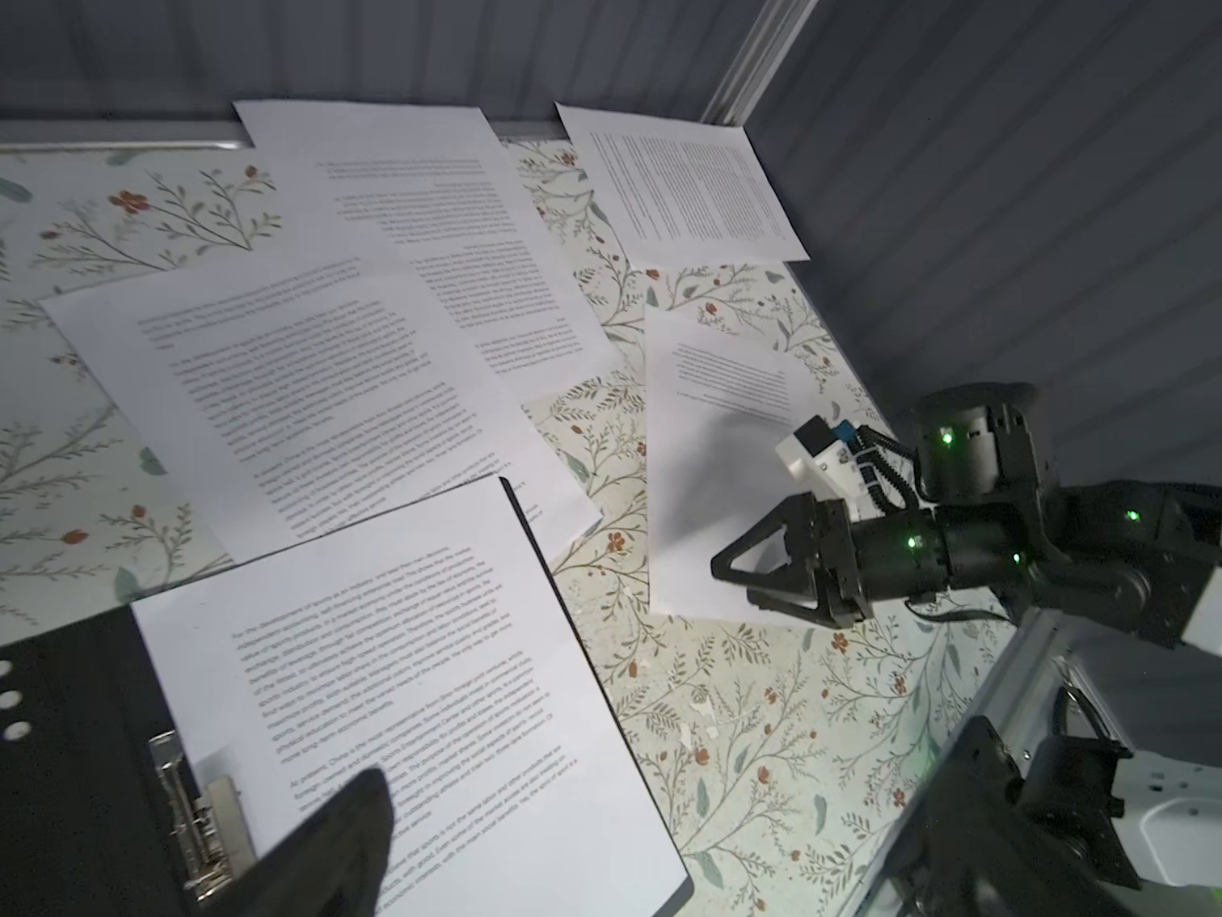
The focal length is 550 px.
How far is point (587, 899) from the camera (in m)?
0.34
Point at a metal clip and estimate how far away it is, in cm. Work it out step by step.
Location: (208, 820)
Opposite edges: (172, 820), (238, 804)
Apparent span = √((238 − 172)² + (820 − 804)²) = 68 px
True span ≈ 3.5 cm
Distance = focal length × true span / apparent span = 550 × 3.5 / 68 = 28.3 cm
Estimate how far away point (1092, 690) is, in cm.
67.1
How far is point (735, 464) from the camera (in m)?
0.53
